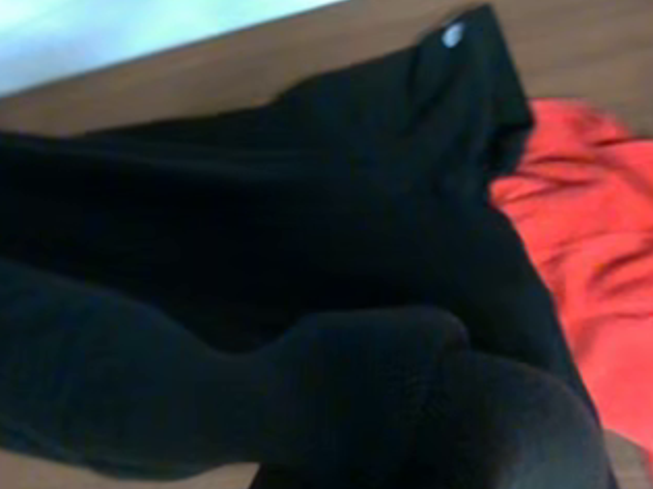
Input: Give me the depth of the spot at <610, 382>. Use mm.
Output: 434
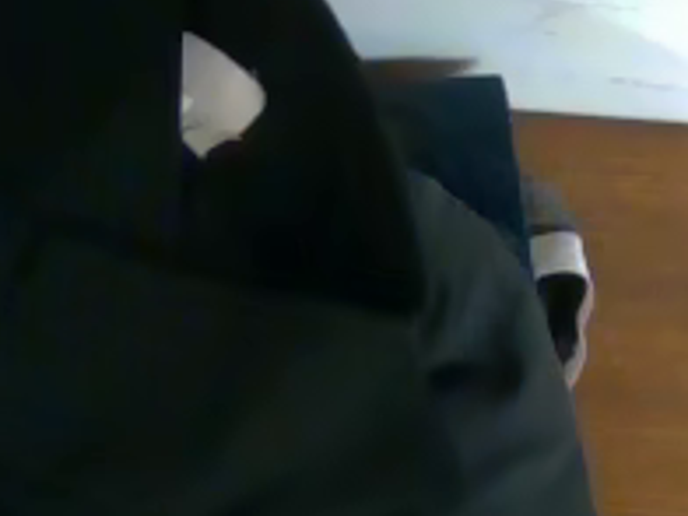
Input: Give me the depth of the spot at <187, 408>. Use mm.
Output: 282
